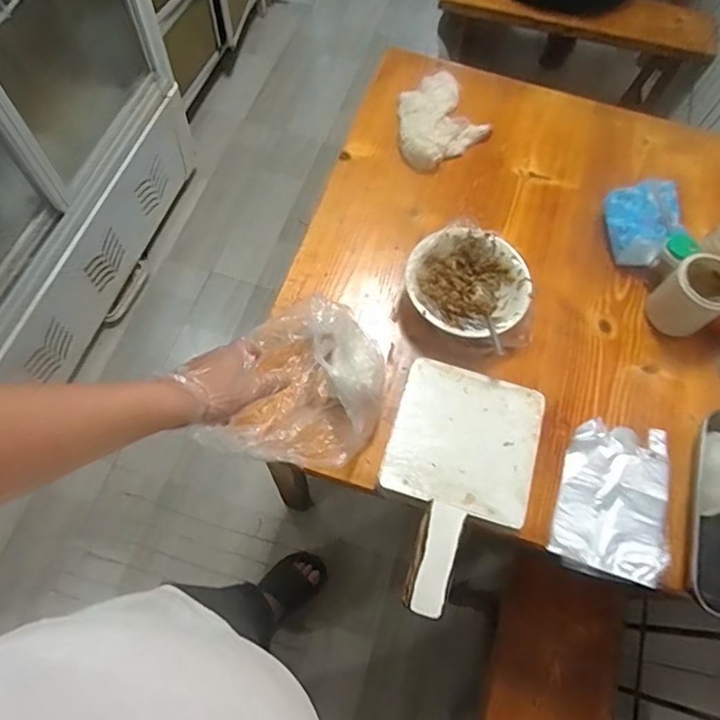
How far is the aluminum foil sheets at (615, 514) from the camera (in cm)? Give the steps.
Edge pixels: (600, 419), (600, 576)
Actual size ≈ 19.9 cm
Size in pixels = 576 − 419 = 157 px
Focal length ≈ 540 px
Distance = focal length × actual size ÷ size in pixels = 540 × 19.9 ÷ 157 = 68.4 cm
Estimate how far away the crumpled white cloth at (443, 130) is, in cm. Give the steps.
Edge pixels: (445, 70), (417, 171)
Actual size ≈ 17.7 cm
Size in pixels = √((445 − 417)² + (171 − 70)²) = 105 px
Distance = focal length × actual size ÷ size in pixels = 540 × 17.7 ÷ 105 = 91.0 cm
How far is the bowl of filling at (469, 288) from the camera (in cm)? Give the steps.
Edge pixels: (404, 281), (532, 281)
Actual size ≈ 18.3 cm
Size in pixels = 532 − 404 = 128 px
Distance = focal length × actual size ÷ size in pixels = 540 × 18.3 ÷ 128 = 77.2 cm
